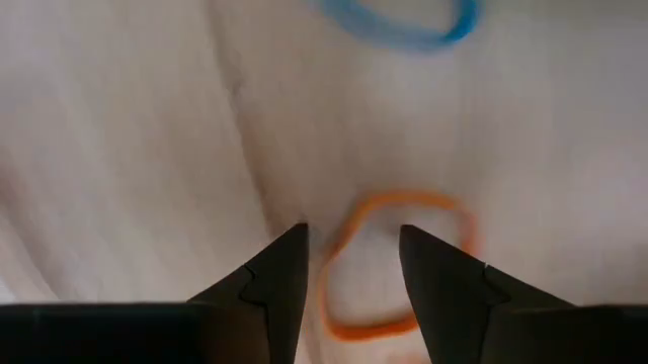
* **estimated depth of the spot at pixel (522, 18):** 4in
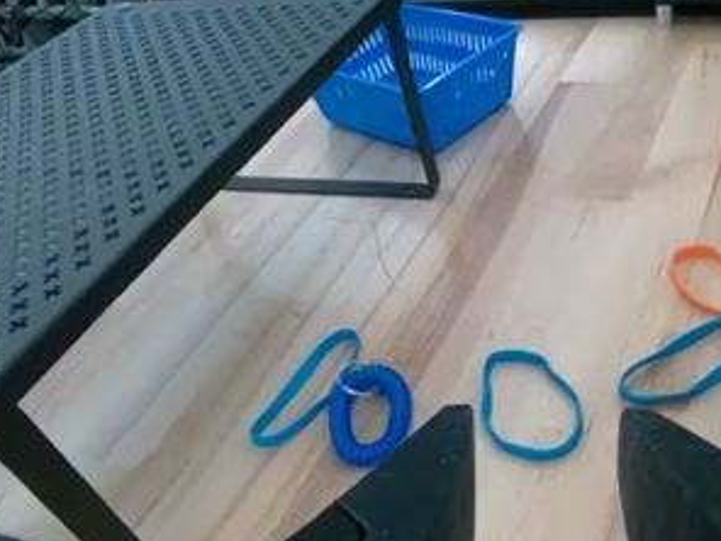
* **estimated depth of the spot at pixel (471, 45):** 23in
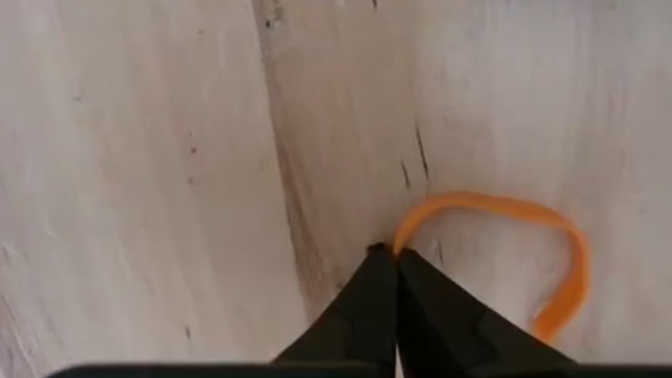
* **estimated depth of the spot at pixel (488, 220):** 4in
